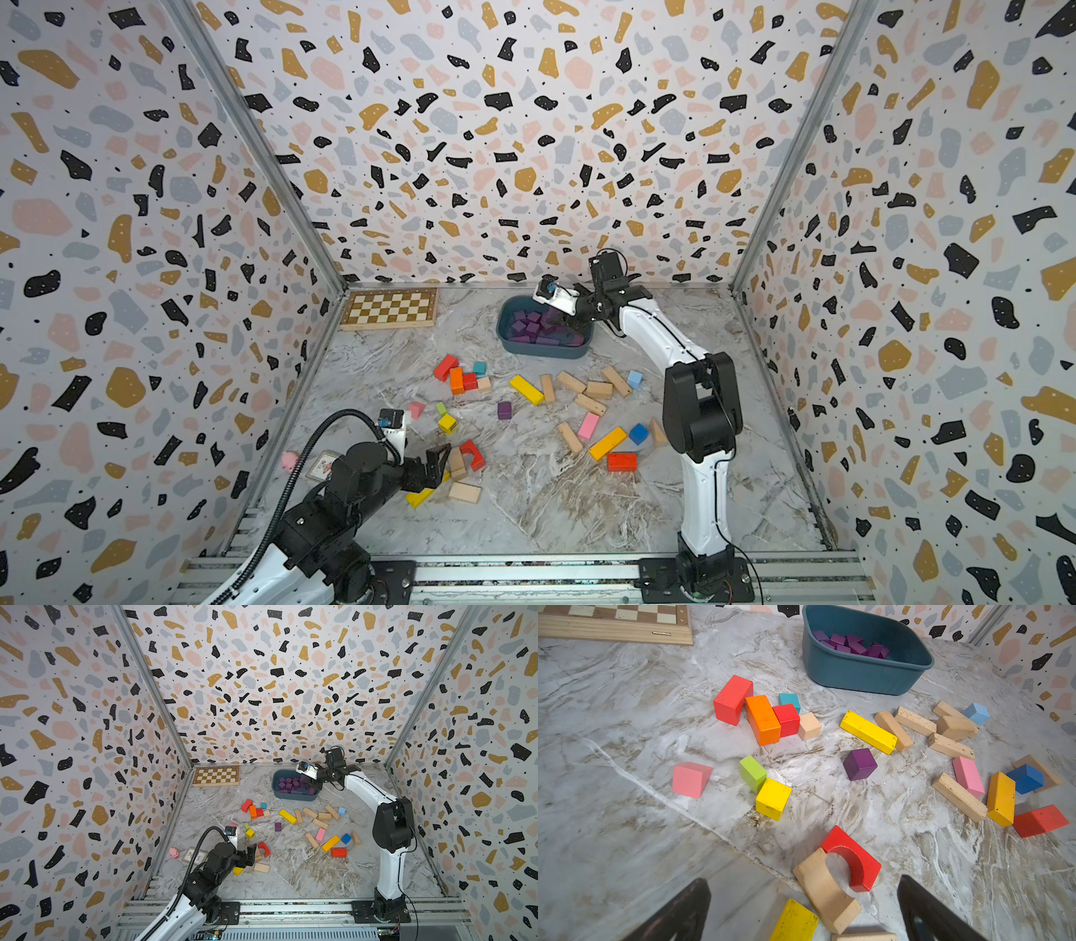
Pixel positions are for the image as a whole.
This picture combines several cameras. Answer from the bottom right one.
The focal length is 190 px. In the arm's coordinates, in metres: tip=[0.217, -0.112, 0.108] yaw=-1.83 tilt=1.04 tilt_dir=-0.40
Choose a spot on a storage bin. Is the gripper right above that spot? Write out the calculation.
Storage bin: at (858, 675)
Spot straight below the gripper: (779, 894)
Offset right in the picture ≈ 0.114 m
Offset up in the picture ≈ 0.313 m
Picture right, in the arm's axes = (cos(yaw), sin(yaw)) = (cos(-1.83), sin(-1.83)) = (-0.256, -0.967)
Picture up, in the arm's axes = (-sin(yaw), cos(yaw)) = (0.967, -0.256)
Move = offset right × picture right + offset up × picture up = 0.114 × (-0.256, -0.967) + 0.313 × (0.967, -0.256) = (0.273, -0.190) m
Goal = tip + move = (0.217, -0.112) + (0.273, -0.190) = (0.490, -0.302) m
Distance to move = √(0.273² + (-0.190)²) = 0.333 m
Lined up (within 0.02 m)? 0.333 ≥ 0.02, so no
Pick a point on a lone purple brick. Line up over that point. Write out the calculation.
Lone purple brick: at (860, 763)
Spot straight below the gripper: (779, 894)
Offset right in the picture ≈ 0.090 m
Offset up in the picture ≈ 0.133 m
Picture right, in the arm's axes = (cos(yaw), sin(yaw)) = (cos(-1.83), sin(-1.83)) = (-0.256, -0.967)
Picture up, in the arm's axes = (-sin(yaw), cos(yaw)) = (0.967, -0.256)
Move = offset right × picture right + offset up × picture up = 0.090 × (-0.256, -0.967) + 0.133 × (0.967, -0.256) = (0.106, -0.121) m
Goal = tip + move = (0.217, -0.112) + (0.106, -0.121) = (0.323, -0.233) m
Distance to move = √(0.106² + (-0.121)²) = 0.161 m
Lined up to begin with (within 0.02 m)? 0.161 ≥ 0.02, so no
